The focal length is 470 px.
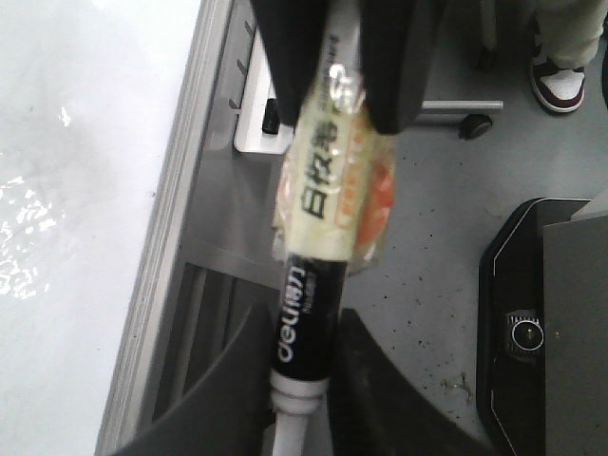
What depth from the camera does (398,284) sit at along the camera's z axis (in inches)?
40.08

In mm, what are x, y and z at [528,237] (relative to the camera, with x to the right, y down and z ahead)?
(401, 50, 844)

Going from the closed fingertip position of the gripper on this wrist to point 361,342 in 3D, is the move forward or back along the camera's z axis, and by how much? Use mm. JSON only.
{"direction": "back", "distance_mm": 23}

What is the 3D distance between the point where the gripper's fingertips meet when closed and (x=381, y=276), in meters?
0.939

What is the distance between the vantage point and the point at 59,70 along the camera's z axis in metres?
0.244

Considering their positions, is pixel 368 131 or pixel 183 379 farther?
pixel 183 379

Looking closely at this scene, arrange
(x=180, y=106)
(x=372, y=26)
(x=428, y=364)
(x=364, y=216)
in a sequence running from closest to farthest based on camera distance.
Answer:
(x=372, y=26) → (x=364, y=216) → (x=180, y=106) → (x=428, y=364)

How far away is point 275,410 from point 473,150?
1.045 meters

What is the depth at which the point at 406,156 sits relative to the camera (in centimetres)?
109.6

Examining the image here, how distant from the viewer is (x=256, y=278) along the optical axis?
0.482 meters

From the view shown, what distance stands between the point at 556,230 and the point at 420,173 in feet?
1.234

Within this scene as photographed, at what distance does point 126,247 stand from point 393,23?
210mm

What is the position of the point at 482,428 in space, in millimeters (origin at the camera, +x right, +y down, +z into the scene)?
(339, 421, 905)

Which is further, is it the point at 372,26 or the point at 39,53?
the point at 39,53

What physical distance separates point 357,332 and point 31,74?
0.223 metres

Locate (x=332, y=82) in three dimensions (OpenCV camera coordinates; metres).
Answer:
(0.006, -0.026, 0.096)

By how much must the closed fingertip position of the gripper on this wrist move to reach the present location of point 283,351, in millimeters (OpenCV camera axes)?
(-4, -1, -11)

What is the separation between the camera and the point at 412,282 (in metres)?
1.012

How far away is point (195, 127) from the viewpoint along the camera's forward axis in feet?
0.920

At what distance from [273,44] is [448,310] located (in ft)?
3.170

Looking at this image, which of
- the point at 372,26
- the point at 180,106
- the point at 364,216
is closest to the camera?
the point at 372,26

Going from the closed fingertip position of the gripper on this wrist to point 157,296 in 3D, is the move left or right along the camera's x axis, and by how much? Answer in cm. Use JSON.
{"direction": "left", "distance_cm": 8.0}

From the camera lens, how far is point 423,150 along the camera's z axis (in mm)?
1089

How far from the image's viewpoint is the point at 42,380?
0.740 feet

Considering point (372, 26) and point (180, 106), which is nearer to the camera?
point (372, 26)

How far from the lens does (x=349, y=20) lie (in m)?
0.094

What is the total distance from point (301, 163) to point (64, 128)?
0.619 ft
